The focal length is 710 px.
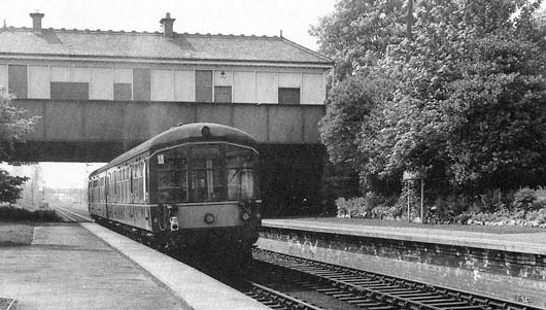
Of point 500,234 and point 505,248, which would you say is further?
point 500,234

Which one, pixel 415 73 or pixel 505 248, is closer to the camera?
pixel 505 248

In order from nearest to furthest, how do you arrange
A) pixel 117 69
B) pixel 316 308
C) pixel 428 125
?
pixel 316 308 < pixel 428 125 < pixel 117 69

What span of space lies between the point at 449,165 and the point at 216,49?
18703 mm

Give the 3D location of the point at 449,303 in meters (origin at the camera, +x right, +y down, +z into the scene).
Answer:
(2.79, 2.34, 11.33)

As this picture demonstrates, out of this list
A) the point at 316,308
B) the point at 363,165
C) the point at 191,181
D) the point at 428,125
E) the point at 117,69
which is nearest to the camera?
the point at 316,308

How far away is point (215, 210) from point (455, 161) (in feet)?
33.2

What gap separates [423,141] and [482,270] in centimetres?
991

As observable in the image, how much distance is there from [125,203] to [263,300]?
846 centimetres

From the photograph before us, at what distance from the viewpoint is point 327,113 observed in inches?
1150

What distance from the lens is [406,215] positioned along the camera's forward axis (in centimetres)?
2515

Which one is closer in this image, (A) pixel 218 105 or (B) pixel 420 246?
(B) pixel 420 246

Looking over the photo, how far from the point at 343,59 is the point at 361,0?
4.31 meters

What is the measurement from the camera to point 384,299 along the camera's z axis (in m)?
12.0

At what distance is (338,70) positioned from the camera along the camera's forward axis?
45.8 meters

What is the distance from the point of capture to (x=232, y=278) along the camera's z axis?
14.9 m

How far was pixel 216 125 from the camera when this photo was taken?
15.3 meters

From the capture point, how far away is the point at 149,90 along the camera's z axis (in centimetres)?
3605

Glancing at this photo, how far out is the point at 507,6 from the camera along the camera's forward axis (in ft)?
82.2

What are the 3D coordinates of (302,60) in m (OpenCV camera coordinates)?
(1.55, -5.02, 37.78)

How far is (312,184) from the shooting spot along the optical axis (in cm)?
3404

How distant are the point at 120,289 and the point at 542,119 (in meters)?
14.7

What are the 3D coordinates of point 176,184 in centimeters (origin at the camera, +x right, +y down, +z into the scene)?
(-198, 61, 1454)
